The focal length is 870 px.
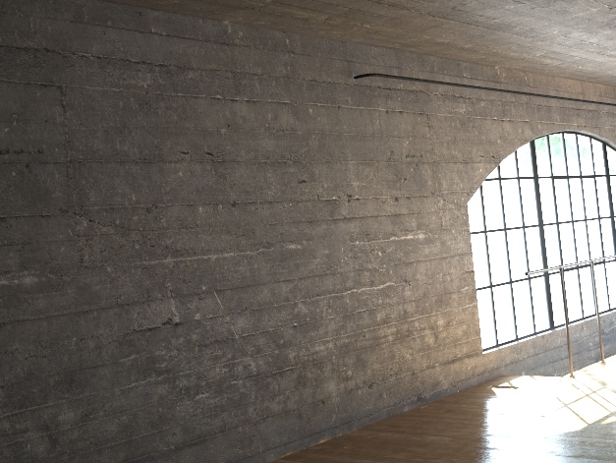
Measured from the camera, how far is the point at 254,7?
473 cm

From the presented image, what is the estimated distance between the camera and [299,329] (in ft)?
17.2

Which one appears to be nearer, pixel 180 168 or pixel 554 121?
pixel 180 168

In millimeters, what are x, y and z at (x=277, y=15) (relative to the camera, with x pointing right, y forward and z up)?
(-174, 4938, 1238)

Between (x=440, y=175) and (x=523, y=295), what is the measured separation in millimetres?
26209

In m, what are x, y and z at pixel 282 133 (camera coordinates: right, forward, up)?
(-0.15, 5.26, 0.60)

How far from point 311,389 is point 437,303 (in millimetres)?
1422

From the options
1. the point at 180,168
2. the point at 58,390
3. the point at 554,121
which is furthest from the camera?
the point at 554,121

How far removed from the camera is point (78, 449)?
415cm

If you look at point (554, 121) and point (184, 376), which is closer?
point (184, 376)

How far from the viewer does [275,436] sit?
16.5 ft

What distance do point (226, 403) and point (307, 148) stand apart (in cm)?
162

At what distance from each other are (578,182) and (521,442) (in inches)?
1300

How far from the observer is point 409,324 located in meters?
6.02

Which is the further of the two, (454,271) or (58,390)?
(454,271)

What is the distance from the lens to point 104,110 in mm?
4373

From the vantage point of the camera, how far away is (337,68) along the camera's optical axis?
5.67 metres

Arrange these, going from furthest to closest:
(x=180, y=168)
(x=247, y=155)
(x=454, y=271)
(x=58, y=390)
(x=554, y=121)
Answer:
1. (x=554, y=121)
2. (x=454, y=271)
3. (x=247, y=155)
4. (x=180, y=168)
5. (x=58, y=390)

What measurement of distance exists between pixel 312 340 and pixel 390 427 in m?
0.77

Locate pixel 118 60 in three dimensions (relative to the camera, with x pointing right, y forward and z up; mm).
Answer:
(-957, 4449, 868)

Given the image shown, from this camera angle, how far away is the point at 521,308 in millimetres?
33569

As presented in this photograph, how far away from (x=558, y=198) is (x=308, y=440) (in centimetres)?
3107

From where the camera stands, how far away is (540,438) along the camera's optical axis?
4.78 metres
